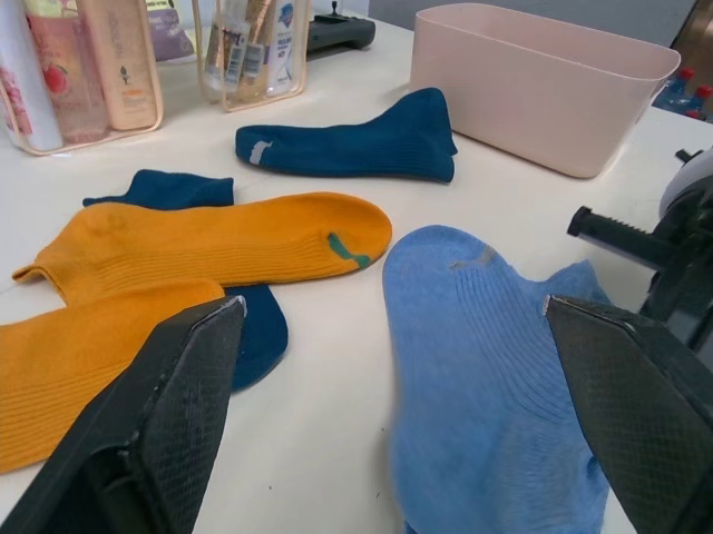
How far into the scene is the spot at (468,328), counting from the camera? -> 0.248 m
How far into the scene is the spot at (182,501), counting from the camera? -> 0.065 m
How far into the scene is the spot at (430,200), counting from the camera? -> 0.365 m
